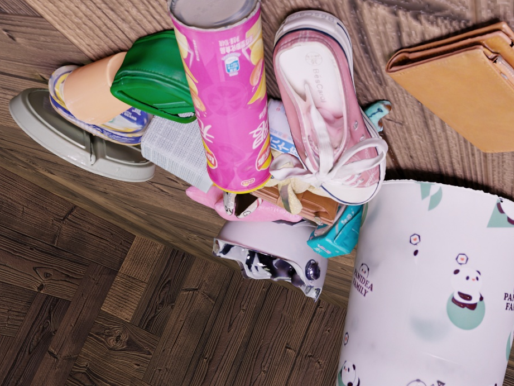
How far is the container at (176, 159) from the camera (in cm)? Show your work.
Opposite edges: (141, 141), (212, 182)
Actual size: about 11.6 cm
Size in the image = sqrt((212 - 141)^2 + (182 - 141)^2) = 82 px
Focal length: about 510 px
Depth = focal length * actual size / size in the image = 510 * 11.6 / 82 = 72.1 cm
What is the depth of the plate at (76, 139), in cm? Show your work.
Opposite edges: (12, 98), (144, 181)
Actual size: about 23.8 cm
Size in the image = sqrt((144 - 12)^2 + (181 - 98)^2) = 156 px
Depth = focal length * actual size / size in the image = 510 * 23.8 / 156 = 77.8 cm
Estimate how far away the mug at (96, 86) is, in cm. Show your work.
Opposite edges: (100, 59), (100, 124)
Actual size: about 8.2 cm
Size in the image = 124 - 59 = 65 px
Depth = focal length * actual size / size in the image = 510 * 8.2 / 65 = 64.3 cm
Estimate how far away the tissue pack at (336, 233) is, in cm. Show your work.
Opposite edges: (310, 248), (363, 205)
Actual size: about 10.8 cm
Size in the image = sqrt((363 - 310)^2 + (248 - 205)^2) = 68 px
Depth = focal length * actual size / size in the image = 510 * 10.8 / 68 = 81.0 cm
